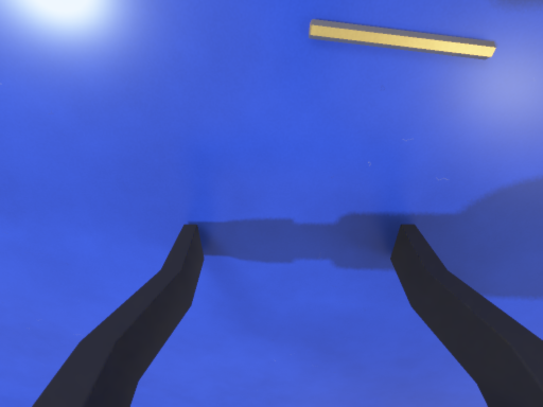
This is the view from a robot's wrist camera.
Input: What's the range from the camera to pixel (55, 333)?
Output: 8.1 inches.
Input: What is the distance between the camera and pixel (385, 346)?
Output: 8.0 inches.
Input: Out of pixel (479, 393) and pixel (5, 129), which is closer in?
Output: Pixel (5, 129).
Input: For this image, determine the depth of pixel (247, 34).
Output: 3.6 inches.
Input: Is distance camera to pixel (187, 373) smaller than 4 inches?
Output: No.
Input: Is pixel (426, 386) more than 5 inches from where the picture was taken?
Output: Yes.
Input: How far is pixel (385, 346) to pixel (5, 129)?
Output: 9.4 inches.
